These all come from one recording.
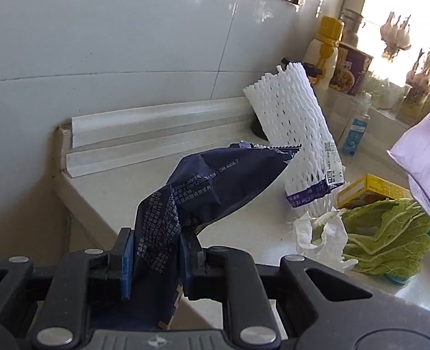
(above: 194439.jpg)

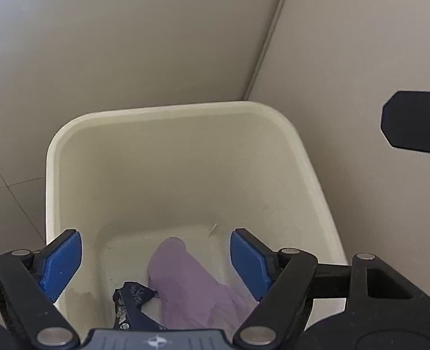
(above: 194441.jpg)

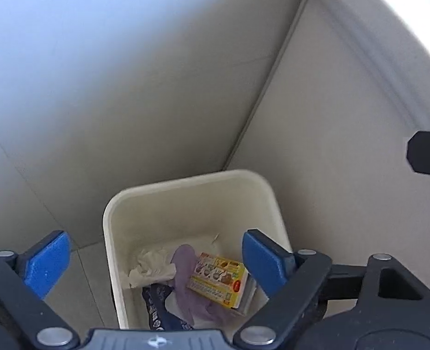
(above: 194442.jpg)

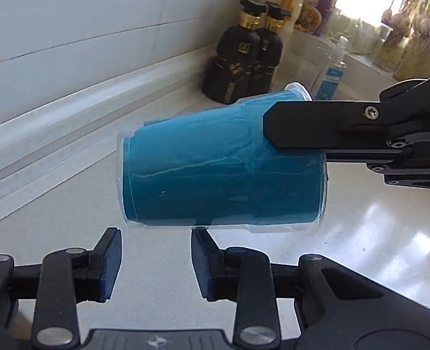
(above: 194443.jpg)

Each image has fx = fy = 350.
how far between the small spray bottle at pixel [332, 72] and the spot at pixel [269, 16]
The 3D distance between the small spray bottle at pixel [332, 72] and the spot at pixel [269, 16] comes to 5.6 inches.
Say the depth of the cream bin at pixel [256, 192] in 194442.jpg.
The cream bin at pixel [256, 192] in 194442.jpg has a depth from the camera of 16.3 inches.
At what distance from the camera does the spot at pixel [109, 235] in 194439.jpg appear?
The range from the camera to the spot at pixel [109, 235] in 194439.jpg is 9.8 inches.
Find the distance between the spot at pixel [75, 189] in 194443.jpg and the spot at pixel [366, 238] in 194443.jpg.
The spot at pixel [75, 189] in 194443.jpg and the spot at pixel [366, 238] in 194443.jpg sit about 11.4 inches from each other.
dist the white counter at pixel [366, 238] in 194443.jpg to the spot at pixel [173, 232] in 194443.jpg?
distance from the white counter at pixel [366, 238] in 194443.jpg to the spot at pixel [173, 232] in 194443.jpg is roughly 8.2 inches
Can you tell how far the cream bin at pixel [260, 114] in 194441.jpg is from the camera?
The camera is separated from the cream bin at pixel [260, 114] in 194441.jpg by 11.0 inches.
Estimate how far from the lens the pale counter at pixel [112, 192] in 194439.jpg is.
Looking through the camera, the pale counter at pixel [112, 192] in 194439.jpg is about 11.3 inches away.
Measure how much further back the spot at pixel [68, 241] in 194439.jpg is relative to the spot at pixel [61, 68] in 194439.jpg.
Depth-wise, the spot at pixel [68, 241] in 194439.jpg exceeds the spot at pixel [61, 68] in 194439.jpg by 4.3 inches.
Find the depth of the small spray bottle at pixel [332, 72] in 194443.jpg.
From the lens, the small spray bottle at pixel [332, 72] in 194443.jpg is about 19.4 inches away.
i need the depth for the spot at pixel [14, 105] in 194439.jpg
Seen from the camera, the spot at pixel [14, 105] in 194439.jpg lies at a depth of 9.0 inches.
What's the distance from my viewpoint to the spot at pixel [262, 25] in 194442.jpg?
The distance between the lens and the spot at pixel [262, 25] in 194442.jpg is 12.7 inches.
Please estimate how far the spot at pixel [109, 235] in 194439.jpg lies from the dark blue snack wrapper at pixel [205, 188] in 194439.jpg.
A string stretched from the spot at pixel [109, 235] in 194439.jpg to the dark blue snack wrapper at pixel [205, 188] in 194439.jpg would measure 6.0 inches.
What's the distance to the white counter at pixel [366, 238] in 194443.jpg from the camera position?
As far as I can tell, the white counter at pixel [366, 238] in 194443.jpg is 13.1 inches from the camera.
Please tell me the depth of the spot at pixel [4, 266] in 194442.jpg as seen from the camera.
The z-distance from the camera to the spot at pixel [4, 266] in 194442.jpg is 3.1 inches.
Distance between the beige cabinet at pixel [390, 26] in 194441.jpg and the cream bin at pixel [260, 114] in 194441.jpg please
Straight-line distance, the beige cabinet at pixel [390, 26] in 194441.jpg to the cream bin at pixel [260, 114] in 194441.jpg: 5.1 inches.
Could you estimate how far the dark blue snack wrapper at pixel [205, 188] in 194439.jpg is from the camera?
In camera coordinates, the dark blue snack wrapper at pixel [205, 188] in 194439.jpg has a depth of 4.8 inches.
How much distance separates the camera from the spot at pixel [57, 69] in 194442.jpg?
The photo places the spot at pixel [57, 69] in 194442.jpg at a depth of 9.8 inches.
